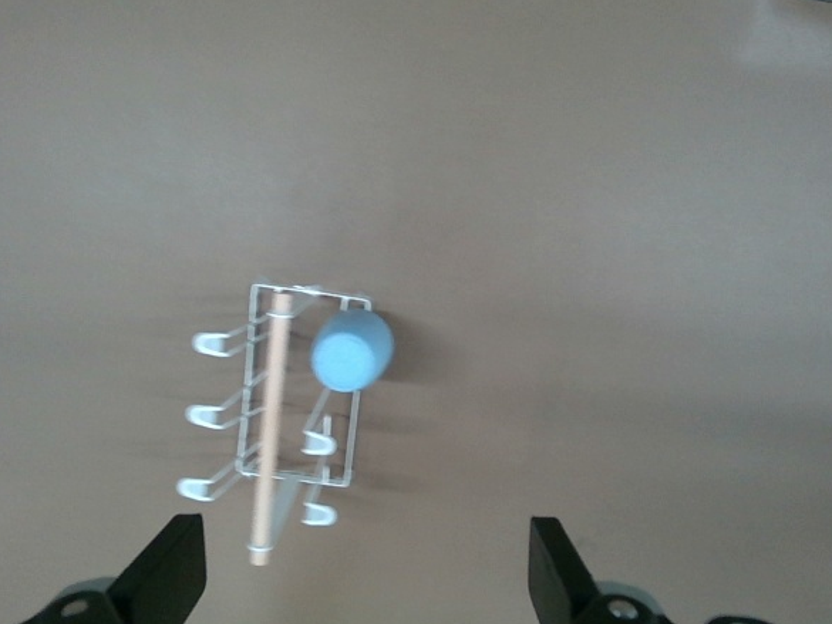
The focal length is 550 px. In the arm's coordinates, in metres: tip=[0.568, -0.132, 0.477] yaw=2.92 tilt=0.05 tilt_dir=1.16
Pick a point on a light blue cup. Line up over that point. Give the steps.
Light blue cup: at (354, 346)
Where the gripper would land: (395, 345)
Gap right in the image ≈ -0.033 m
Gap up in the image ≈ 0.015 m
Image right, in the arm's axes = (cos(yaw), sin(yaw)) = (cos(2.92), sin(2.92)) = (-0.976, 0.220)
Image up, in the arm's axes = (-sin(yaw), cos(yaw)) = (-0.220, -0.976)
Move = gap right × image right + gap up × image up = -0.033 × (-0.976, 0.220) + 0.015 × (-0.220, -0.976) = (0.029, -0.022) m
New position = tip + move = (0.568, -0.132) + (0.029, -0.022) = (0.597, -0.154) m
Distance to move = √(0.029² + (-0.022)²) = 0.036 m
Lined up before moving (within 0.02 m)? 0.036 ≥ 0.02, so no
